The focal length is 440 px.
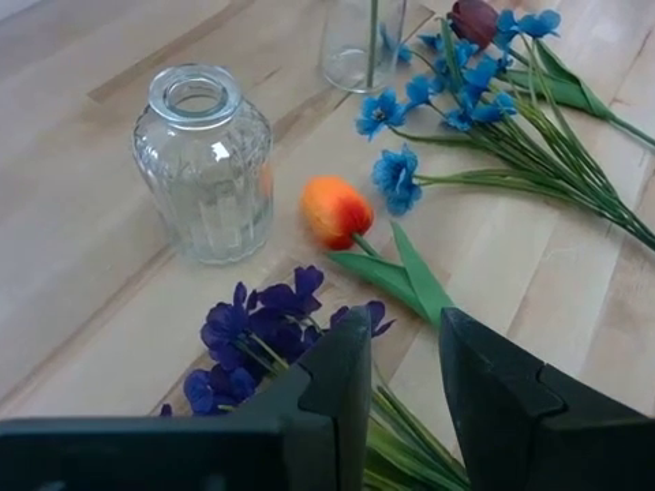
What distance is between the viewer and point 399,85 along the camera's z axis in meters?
0.343

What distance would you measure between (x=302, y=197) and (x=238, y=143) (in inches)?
2.75

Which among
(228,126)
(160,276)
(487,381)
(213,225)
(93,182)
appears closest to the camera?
(487,381)

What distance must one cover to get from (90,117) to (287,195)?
136 millimetres

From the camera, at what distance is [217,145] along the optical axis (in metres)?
0.190

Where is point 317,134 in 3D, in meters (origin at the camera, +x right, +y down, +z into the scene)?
(-0.006, -0.076, 0.307)

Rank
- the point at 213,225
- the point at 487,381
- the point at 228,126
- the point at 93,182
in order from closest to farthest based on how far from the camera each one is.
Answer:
the point at 487,381, the point at 228,126, the point at 213,225, the point at 93,182

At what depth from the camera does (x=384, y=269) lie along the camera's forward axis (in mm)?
244

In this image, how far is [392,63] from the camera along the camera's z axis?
1.138 ft

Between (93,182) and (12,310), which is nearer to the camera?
(12,310)

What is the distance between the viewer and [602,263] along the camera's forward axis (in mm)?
275

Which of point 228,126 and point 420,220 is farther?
point 420,220

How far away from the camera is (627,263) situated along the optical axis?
0.277 metres

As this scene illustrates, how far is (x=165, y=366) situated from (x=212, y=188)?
90mm

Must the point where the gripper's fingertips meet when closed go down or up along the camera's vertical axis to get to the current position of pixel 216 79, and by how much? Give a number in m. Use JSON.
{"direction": "up", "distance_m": 0.089}

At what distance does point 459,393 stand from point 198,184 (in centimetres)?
14.7

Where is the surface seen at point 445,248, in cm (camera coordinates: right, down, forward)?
(7.4, 0.2, 26.9)

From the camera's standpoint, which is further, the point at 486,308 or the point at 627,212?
the point at 627,212

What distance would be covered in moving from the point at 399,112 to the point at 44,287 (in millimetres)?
216

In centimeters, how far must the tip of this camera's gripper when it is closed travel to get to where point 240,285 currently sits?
10.8

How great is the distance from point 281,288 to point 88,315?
0.100 meters

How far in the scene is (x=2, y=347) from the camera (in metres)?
0.218

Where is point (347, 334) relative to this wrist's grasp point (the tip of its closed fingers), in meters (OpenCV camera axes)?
(-0.016, -0.002, -0.021)

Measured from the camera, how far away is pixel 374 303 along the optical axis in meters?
0.218

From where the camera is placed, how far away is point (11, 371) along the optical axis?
21.3cm

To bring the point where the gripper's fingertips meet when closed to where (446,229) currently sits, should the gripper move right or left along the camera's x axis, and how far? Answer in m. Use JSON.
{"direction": "right", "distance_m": 0.056}

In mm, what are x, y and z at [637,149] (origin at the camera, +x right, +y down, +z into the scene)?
(251, -78, 335)
